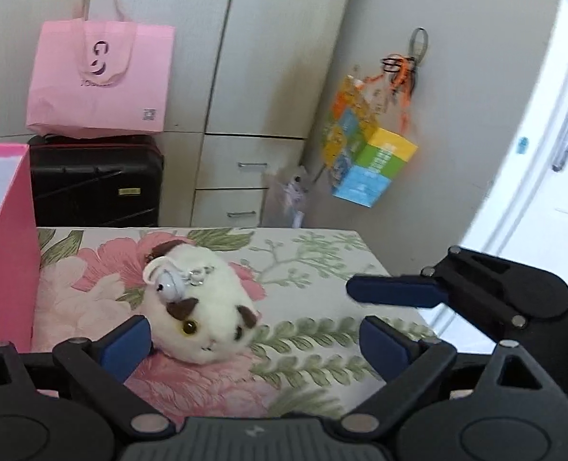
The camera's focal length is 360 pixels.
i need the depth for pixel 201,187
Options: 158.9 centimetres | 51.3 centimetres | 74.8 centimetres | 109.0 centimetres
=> 109.0 centimetres
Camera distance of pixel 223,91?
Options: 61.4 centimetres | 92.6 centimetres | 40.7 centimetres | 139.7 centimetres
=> 92.6 centimetres
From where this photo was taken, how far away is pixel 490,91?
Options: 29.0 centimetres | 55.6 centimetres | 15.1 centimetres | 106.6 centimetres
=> 55.6 centimetres
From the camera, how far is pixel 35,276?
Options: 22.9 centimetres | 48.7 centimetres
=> 22.9 centimetres
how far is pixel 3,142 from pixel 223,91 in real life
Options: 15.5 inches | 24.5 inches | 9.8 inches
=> 24.5 inches
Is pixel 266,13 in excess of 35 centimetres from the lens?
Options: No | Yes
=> Yes
